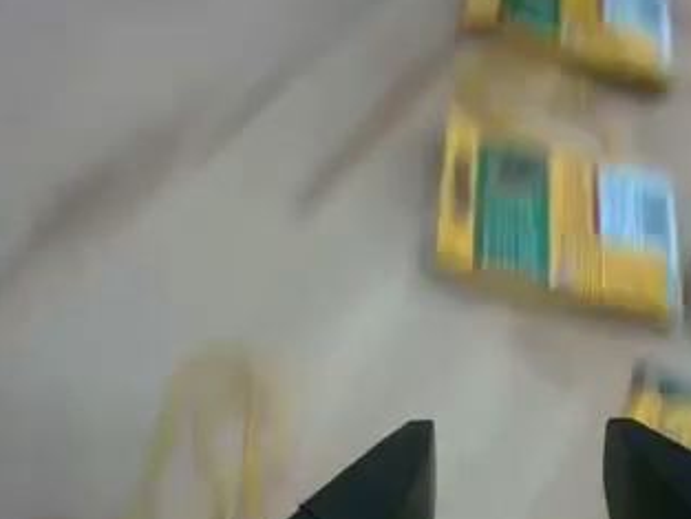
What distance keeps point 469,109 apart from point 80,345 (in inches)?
7.32

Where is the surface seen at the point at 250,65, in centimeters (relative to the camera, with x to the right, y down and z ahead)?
(-3.6, -7.7, 30.2)

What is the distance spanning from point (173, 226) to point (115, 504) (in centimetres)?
9.5

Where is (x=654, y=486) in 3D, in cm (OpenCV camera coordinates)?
(3.7, 2.7, 7.9)

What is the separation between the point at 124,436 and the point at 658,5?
33.3 cm

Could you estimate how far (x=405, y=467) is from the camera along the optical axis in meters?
0.084

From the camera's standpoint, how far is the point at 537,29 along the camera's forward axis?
34.1 cm

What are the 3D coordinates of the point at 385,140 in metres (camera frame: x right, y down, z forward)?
(0.018, -0.049, 0.302)

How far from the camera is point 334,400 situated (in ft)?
0.811

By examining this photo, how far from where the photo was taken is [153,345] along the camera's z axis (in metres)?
0.243

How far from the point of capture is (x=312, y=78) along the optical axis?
1.009 feet

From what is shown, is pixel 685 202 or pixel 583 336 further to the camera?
pixel 685 202

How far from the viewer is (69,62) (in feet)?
0.929

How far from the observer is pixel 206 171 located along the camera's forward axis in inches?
10.88

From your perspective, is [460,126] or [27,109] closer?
[27,109]

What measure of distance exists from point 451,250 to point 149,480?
0.131 m

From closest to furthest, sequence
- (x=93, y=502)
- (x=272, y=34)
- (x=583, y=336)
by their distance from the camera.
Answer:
(x=93, y=502) → (x=583, y=336) → (x=272, y=34)

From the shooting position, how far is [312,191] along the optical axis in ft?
0.929

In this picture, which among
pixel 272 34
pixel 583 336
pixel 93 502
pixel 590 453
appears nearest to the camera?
pixel 93 502

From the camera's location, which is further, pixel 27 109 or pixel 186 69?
pixel 186 69

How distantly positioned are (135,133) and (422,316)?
123 millimetres

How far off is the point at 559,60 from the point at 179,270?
8.26 inches

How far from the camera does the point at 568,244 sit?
0.287m
